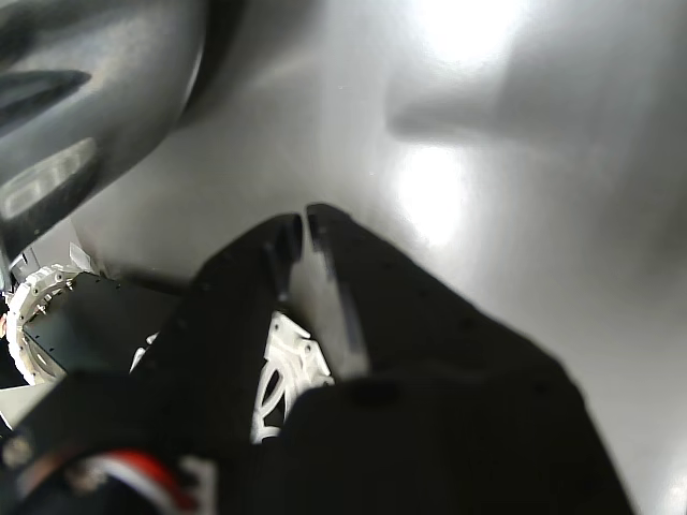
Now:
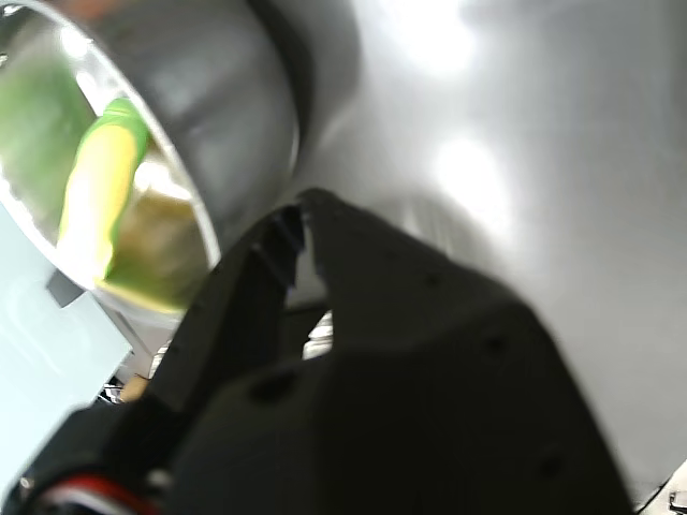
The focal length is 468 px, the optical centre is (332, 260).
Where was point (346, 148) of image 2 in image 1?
[260, 100]
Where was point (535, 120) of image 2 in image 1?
[563, 153]
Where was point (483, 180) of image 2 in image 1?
[445, 212]
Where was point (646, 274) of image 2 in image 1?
[623, 412]
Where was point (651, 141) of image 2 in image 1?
out of view
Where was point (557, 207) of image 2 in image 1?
[542, 290]
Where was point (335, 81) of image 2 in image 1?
out of view
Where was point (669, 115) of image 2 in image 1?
out of view
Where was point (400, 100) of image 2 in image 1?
[357, 50]
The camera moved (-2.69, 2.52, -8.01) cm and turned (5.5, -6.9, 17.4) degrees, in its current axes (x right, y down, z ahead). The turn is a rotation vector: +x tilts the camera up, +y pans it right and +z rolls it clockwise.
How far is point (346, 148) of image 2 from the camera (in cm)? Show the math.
In image 1: (260, 100)
Lens distortion: too large to triangulate
Depth by eye ~ 24.0 cm
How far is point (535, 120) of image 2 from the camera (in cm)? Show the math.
In image 1: (563, 153)
Lens distortion: too large to triangulate
Depth by eye ~ 18.2 cm
